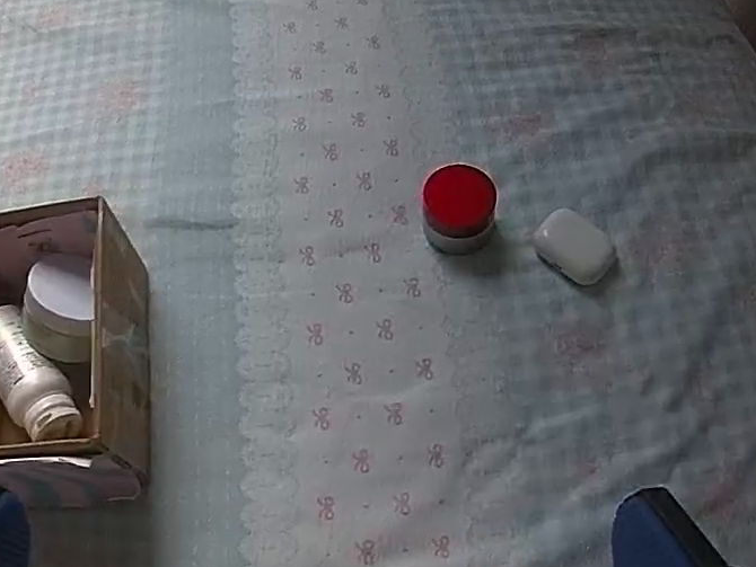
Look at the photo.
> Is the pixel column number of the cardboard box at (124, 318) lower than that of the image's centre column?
Yes
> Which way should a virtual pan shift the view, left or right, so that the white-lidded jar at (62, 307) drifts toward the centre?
Left
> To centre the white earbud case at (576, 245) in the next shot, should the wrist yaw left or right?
Right
